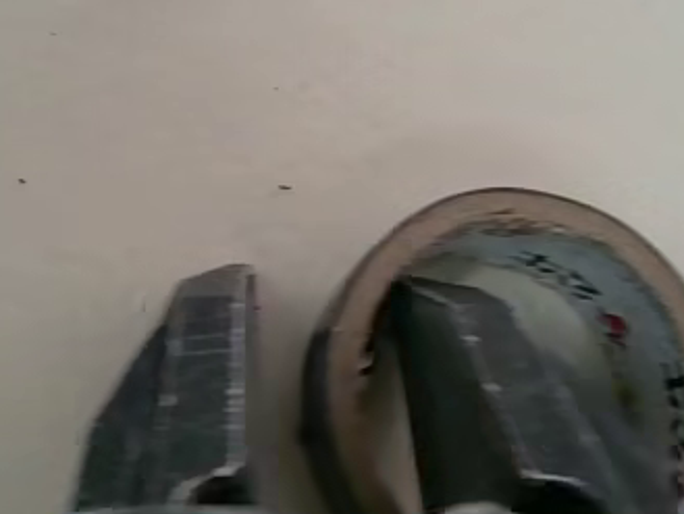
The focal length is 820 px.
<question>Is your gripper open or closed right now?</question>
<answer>Your gripper is open, with a gap between its two fingers.</answer>
<question>From the camera's point of view, is point x=541, y=463 more than 10 cm away? (Y/N)</question>
<answer>N</answer>
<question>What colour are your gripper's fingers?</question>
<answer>Dark grey</answer>
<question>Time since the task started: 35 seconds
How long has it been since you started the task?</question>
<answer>It has been 35 seconds since the task started.</answer>
<question>Could you estimate how far the small dark tape roll at x=641, y=338 is from the camera? Round it.</question>
<answer>11 cm</answer>
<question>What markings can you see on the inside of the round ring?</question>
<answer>Dark printed characters and a red mark</answer>
